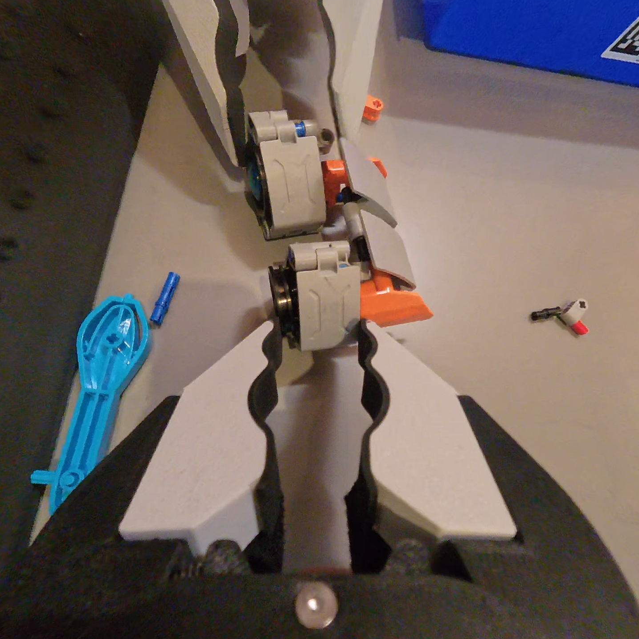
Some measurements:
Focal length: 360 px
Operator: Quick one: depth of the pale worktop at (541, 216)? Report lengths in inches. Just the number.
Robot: 8.9
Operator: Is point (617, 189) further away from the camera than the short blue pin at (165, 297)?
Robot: Yes
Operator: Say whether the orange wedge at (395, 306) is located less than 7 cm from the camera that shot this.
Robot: No
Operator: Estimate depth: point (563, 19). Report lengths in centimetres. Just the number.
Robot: 22.9
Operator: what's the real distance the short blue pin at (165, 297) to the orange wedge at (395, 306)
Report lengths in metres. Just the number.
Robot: 0.099
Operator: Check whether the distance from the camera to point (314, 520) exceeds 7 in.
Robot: No
